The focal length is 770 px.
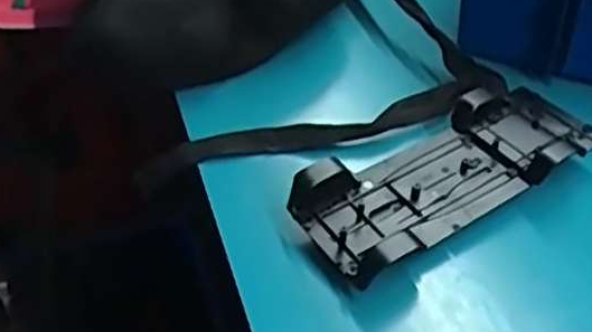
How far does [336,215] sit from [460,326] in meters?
0.09

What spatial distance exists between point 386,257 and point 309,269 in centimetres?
5.1

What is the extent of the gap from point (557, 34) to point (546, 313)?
0.23m

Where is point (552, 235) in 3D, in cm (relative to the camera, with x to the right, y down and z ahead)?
(15.4, 4.2, 46.1)

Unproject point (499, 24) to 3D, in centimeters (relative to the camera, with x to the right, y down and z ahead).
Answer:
(15.5, -10.8, 58.1)

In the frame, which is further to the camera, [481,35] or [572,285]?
[481,35]

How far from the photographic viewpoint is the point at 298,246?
440 mm

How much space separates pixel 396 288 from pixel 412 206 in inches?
1.99

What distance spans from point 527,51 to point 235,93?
0.22 m

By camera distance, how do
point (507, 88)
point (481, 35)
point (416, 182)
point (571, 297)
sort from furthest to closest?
1. point (481, 35)
2. point (507, 88)
3. point (416, 182)
4. point (571, 297)

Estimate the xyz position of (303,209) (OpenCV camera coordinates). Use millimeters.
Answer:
(4, 25, 439)

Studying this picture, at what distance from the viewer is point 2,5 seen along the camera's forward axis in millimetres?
1090

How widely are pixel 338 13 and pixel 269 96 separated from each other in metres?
0.10

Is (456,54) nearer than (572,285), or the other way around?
(572,285)

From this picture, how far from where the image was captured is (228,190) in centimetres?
46.9

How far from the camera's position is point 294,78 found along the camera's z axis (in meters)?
0.61

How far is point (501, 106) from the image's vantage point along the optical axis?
50.6 cm

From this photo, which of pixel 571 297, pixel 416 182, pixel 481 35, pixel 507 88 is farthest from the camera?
pixel 481 35

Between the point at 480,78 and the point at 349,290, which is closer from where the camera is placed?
the point at 349,290

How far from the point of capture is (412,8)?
602 millimetres

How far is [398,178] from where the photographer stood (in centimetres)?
46.5

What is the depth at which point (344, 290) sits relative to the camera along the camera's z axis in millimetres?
419

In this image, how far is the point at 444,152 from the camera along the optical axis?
484mm
